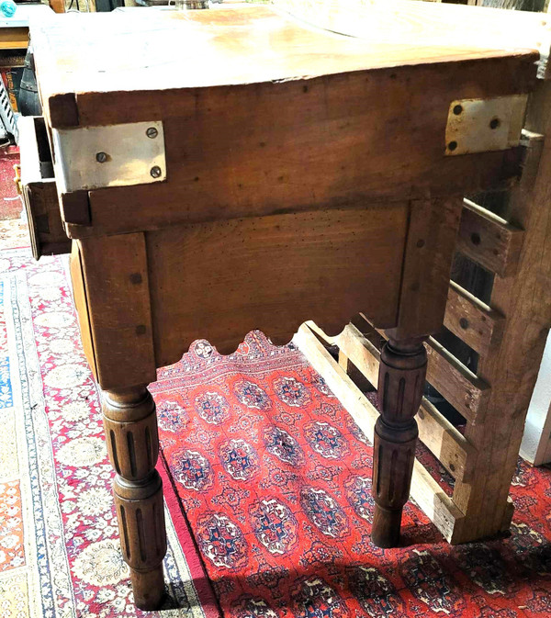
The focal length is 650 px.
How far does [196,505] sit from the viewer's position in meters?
1.51

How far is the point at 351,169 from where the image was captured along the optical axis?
2.94 ft

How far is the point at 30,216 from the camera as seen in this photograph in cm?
95

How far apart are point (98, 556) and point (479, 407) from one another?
0.85 meters

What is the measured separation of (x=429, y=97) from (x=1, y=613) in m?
1.20

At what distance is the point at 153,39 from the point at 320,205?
0.48m

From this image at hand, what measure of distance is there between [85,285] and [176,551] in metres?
0.75

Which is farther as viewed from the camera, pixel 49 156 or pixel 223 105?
pixel 49 156

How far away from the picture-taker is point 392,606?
1262 millimetres

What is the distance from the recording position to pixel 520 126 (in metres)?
0.96

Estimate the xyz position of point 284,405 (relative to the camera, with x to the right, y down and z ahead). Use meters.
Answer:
(0.03, 0.28, 1.86)

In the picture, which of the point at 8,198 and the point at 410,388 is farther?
the point at 8,198

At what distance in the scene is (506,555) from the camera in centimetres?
138

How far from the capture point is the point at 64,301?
8.02 ft

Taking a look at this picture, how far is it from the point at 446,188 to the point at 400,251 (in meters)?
0.12

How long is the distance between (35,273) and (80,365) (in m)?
0.76

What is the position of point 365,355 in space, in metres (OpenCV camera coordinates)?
(0.23, 0.12, 1.68)

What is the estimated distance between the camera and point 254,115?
823mm

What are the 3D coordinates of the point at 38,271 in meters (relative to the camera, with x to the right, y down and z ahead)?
(-0.98, -0.16, 2.67)

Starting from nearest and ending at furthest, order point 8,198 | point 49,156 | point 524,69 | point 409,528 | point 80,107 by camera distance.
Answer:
1. point 80,107
2. point 524,69
3. point 49,156
4. point 409,528
5. point 8,198

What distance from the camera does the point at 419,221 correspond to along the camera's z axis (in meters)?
1.00

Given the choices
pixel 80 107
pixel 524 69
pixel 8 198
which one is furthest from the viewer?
pixel 8 198

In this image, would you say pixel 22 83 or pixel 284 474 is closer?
pixel 284 474
